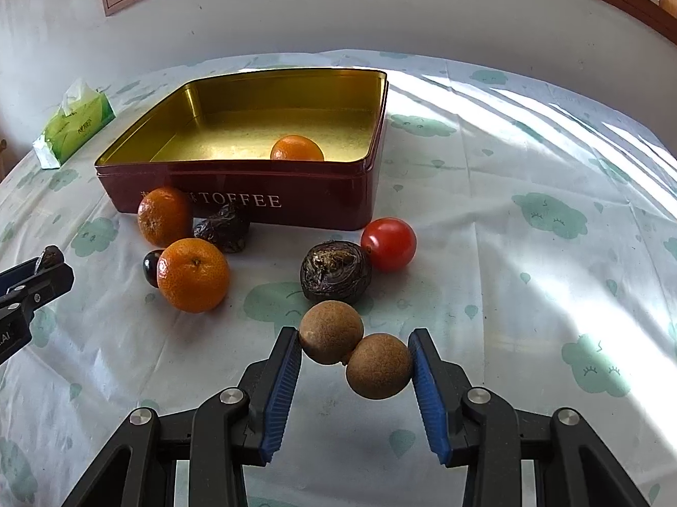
Out of the red tomato at (387, 239) and the small brown fruit at (379, 366), the one further from the camera is the red tomato.
The direct distance between the small brown fruit at (379, 366) and the red tomato at (387, 239) works out to 7.9 centimeters.
The distance between the lens and the dark wrinkled fruit at (336, 270) is 15.4 centimeters.
